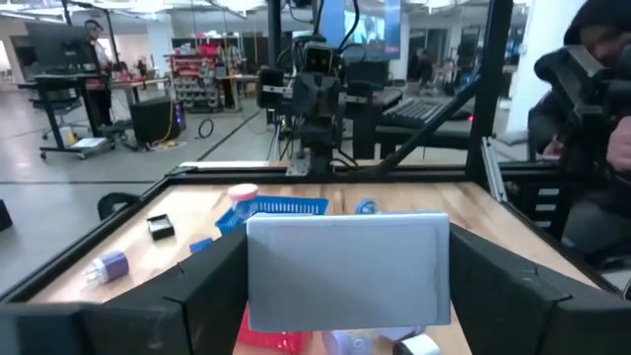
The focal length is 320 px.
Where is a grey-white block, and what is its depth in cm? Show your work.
Position in the image: (349, 271)
Opposite edges: (248, 273), (447, 270)
Apparent size = sqrt((447 - 248)^2 + (273 - 270)^2) = 199 px
Real size: about 5.8 cm
Distance = focal length * real size / apparent size = 320 * 5.8 / 199 = 9.3 cm
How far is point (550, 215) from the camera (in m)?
0.751
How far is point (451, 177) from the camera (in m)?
0.747
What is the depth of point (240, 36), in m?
4.764
